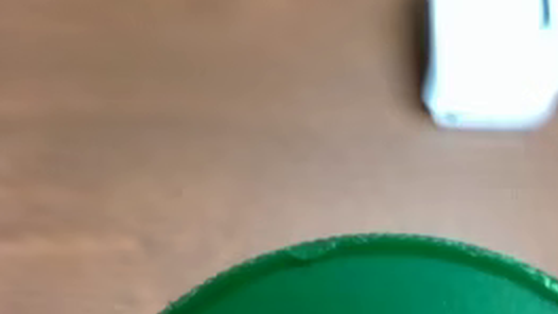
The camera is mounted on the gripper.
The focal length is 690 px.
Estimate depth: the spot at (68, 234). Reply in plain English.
In camera coordinates, the spot at (68, 234) has a depth of 445 mm.
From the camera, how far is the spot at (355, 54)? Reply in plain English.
Measured from the camera, the spot at (355, 54) is 509 mm away.
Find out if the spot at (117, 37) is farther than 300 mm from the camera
Yes
